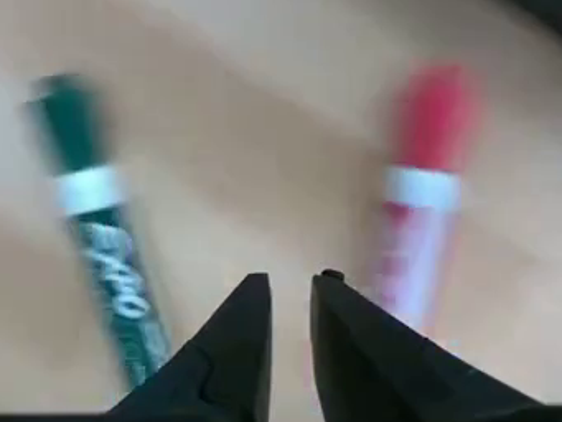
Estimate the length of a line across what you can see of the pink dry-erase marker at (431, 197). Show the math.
True size ≈ 2.2 cm
Edge pixels: (387, 189), (457, 203)
Apparent size = sqrt((457 - 387)^2 + (203 - 189)^2) = 71 px
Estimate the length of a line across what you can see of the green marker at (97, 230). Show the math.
True size ≈ 2.0 cm
Edge pixels: (75, 237), (127, 221)
Apparent size = sqrt((127 - 75)^2 + (237 - 221)^2) = 54 px
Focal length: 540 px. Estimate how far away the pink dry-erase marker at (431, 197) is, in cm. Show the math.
Depth = focal length * true size / apparent size = 540 * 2.2 / 71 = 16.7 cm
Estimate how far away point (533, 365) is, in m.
0.178
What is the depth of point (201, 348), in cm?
7.2
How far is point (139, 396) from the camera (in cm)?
6.1
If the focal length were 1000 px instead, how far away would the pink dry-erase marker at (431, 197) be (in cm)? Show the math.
Depth = focal length * true size / apparent size = 1000 * 2.2 / 71 = 31.0 cm
